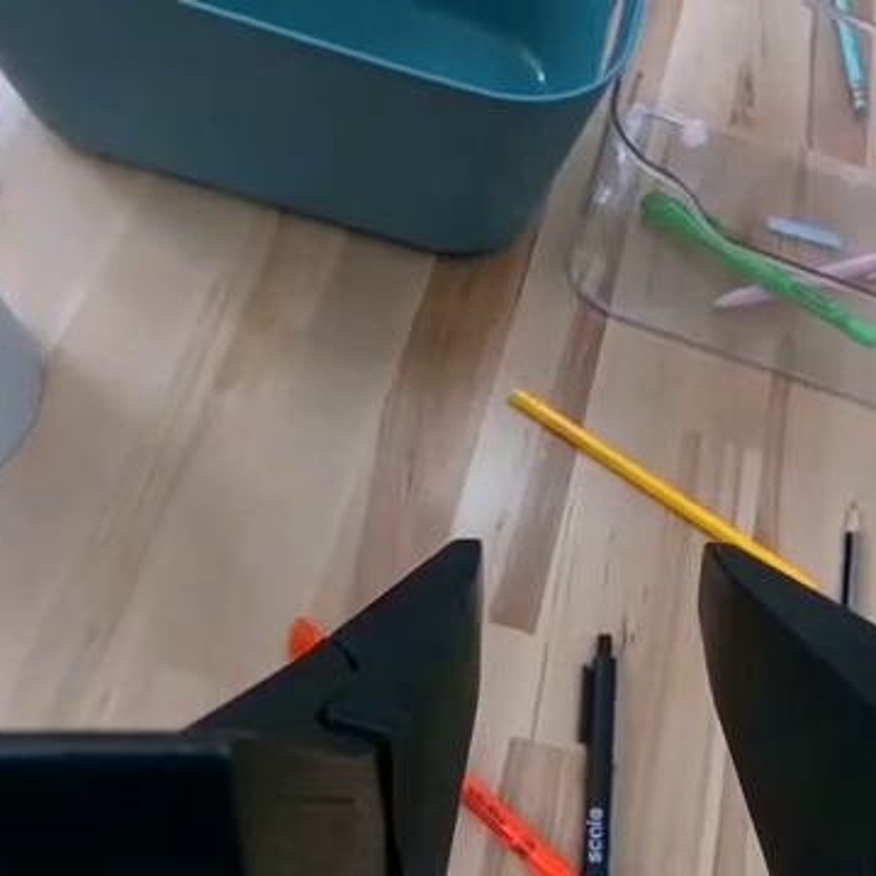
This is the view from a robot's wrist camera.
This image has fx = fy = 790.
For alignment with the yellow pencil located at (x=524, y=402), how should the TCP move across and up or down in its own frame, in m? 0.015m to the left, 0.049m down.
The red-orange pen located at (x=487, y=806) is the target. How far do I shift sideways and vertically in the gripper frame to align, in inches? 1.1in to the left, 6.7in down.
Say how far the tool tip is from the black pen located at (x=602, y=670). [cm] 21.9cm.
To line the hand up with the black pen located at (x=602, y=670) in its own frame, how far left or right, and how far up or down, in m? 0.017m to the right, 0.137m down.
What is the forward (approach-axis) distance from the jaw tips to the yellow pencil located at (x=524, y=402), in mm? 246mm.
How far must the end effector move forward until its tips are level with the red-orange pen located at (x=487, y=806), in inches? 5.1in.
